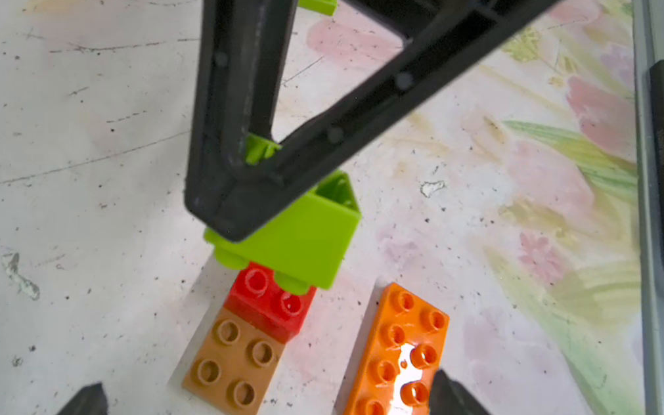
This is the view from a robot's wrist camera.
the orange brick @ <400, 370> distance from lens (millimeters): 211
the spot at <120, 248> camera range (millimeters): 194
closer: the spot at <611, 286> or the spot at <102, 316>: spot at <102, 316>
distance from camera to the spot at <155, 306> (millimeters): 191
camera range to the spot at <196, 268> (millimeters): 204
